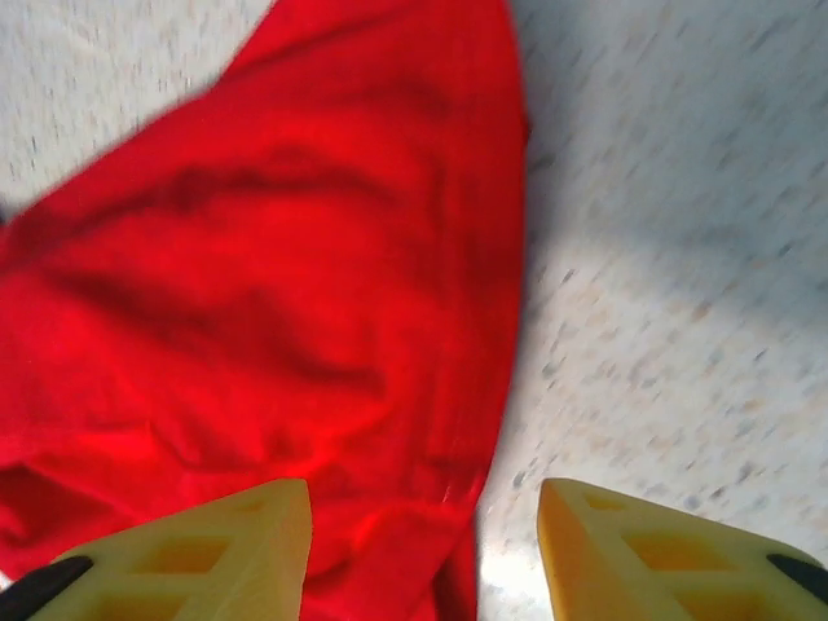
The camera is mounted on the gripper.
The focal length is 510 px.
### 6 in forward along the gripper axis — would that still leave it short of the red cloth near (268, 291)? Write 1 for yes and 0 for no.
0

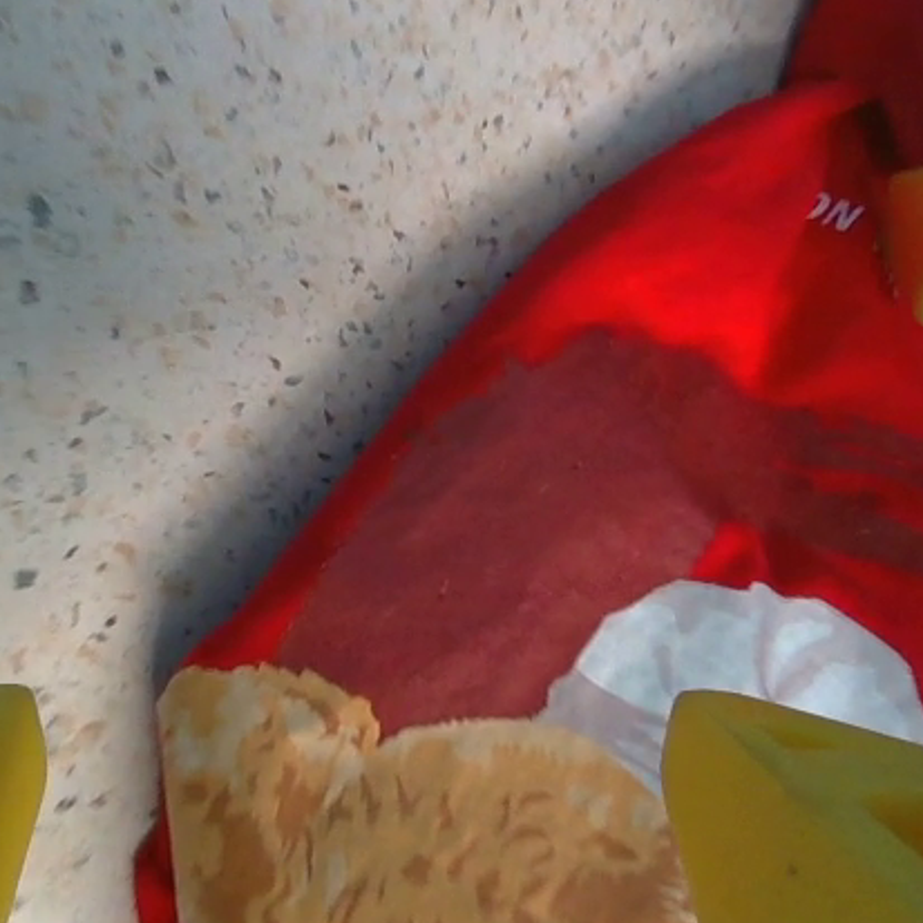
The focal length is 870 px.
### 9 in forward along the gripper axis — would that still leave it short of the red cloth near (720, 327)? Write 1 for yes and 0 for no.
0

